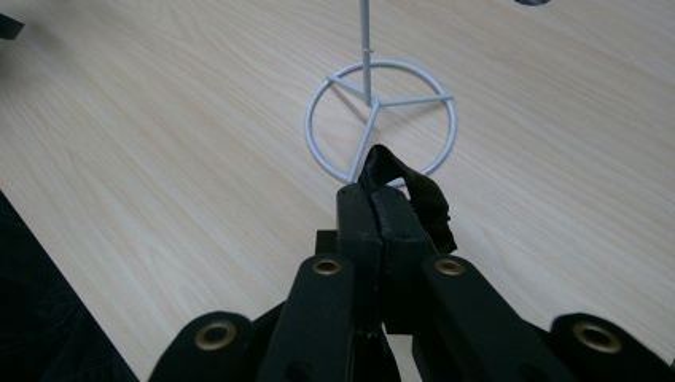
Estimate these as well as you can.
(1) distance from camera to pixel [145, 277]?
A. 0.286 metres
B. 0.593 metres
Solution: A
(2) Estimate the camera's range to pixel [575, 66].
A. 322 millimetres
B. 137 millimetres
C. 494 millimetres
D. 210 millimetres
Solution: A
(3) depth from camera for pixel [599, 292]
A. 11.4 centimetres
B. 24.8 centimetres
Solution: B
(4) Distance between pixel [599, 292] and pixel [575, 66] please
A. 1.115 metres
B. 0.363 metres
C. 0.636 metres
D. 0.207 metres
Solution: D
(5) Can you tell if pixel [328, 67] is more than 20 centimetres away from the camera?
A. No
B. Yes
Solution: B
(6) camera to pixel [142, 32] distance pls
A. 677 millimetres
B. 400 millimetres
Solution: B
